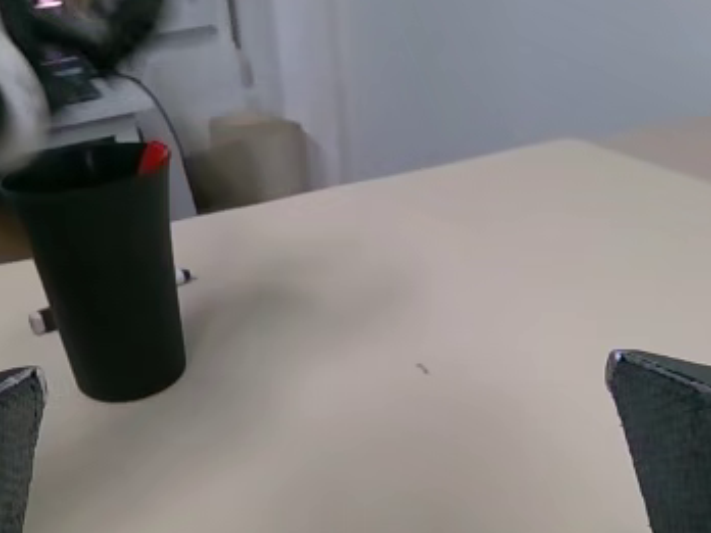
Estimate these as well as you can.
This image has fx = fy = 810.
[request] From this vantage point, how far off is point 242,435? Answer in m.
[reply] It's roughly 0.360 m from the lens.
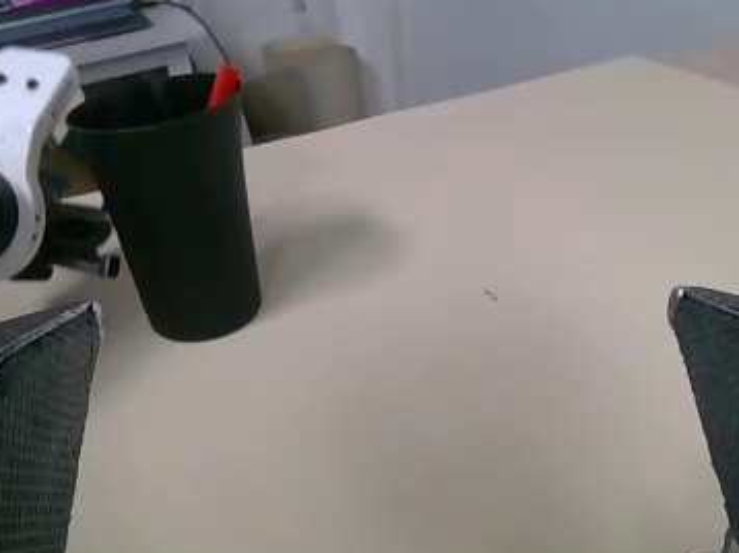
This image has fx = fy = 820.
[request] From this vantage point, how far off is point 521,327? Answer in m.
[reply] It's roughly 0.378 m from the lens.
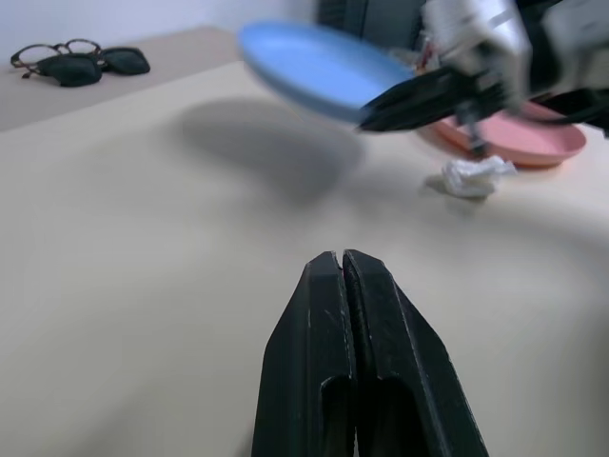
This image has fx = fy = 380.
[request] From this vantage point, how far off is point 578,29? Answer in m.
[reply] It's roughly 0.219 m from the lens.
